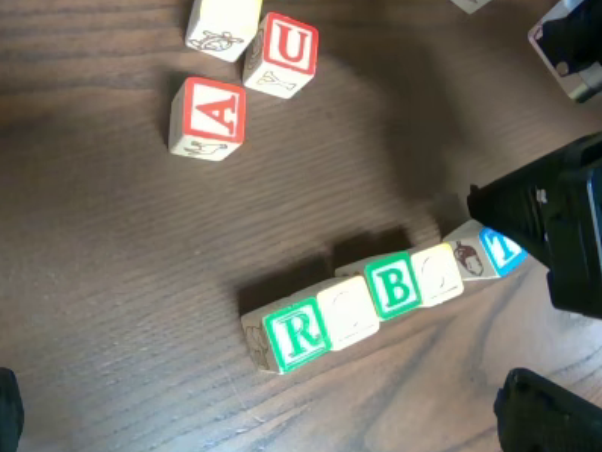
Please give distance of the spot at <173, 204> from the spot at <166, 370>. Answer in inches.
3.2
In the actual world, the spot at <102, 21> is how far from the spot at <341, 128> (inches)?
5.8
Estimate, in the real 3D scene, the distance from the spot at <119, 96> to the spot at <352, 257>. Answer in inches.
6.1
What's the distance to the spot at <173, 204> from the camera position (inches)?
9.7
Estimate depth: the spot at <166, 370>. Answer in inches.
9.1
Let me know how far beyond the spot at <102, 21> the spot at <341, 128> sits along the viewing direction. Answer in inches.
2.3
Is the spot at <408, 393> in excess of 5.6 in from the lens?
yes
